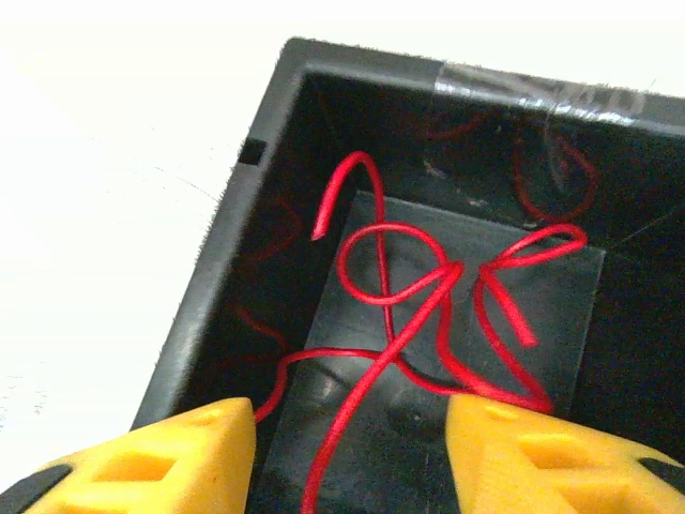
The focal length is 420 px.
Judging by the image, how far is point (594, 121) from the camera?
88 millimetres

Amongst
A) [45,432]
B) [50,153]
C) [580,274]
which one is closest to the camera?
[580,274]

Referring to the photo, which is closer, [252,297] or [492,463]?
[492,463]

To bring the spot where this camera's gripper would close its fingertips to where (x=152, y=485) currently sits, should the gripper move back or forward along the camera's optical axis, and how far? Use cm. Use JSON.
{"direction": "back", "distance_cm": 3.3}

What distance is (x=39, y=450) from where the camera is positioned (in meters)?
0.179

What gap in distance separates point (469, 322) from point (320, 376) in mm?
60

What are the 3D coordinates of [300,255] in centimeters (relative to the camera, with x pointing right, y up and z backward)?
(-1.5, 0.0, -13.4)

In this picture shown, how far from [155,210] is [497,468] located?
0.181 metres

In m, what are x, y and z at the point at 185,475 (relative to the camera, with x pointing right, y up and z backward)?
(-0.024, -0.033, -0.062)

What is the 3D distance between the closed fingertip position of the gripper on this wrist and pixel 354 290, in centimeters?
5.6

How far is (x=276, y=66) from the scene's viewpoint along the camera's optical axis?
0.350 ft

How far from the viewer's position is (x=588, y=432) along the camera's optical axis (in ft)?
0.232

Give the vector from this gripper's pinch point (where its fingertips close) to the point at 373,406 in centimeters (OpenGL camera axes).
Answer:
(0.9, -2.0, -6.1)

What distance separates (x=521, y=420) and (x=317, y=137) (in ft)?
0.289

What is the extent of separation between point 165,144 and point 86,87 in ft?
0.213

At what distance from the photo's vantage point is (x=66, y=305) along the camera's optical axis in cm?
19.2

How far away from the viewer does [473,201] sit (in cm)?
15.0

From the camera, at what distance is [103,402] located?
0.178 m

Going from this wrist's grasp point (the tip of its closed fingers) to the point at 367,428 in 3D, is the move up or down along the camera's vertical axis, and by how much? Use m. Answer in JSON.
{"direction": "down", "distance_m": 0.028}

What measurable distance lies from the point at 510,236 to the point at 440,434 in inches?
3.05

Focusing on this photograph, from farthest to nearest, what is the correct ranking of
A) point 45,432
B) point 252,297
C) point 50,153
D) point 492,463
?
1. point 50,153
2. point 45,432
3. point 252,297
4. point 492,463

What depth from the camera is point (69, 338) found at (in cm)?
18.8

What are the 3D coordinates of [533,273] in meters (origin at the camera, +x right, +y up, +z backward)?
(0.070, -0.006, -0.155)

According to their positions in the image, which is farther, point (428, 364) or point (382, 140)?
point (428, 364)

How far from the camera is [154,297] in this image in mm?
185

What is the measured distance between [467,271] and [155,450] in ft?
0.399
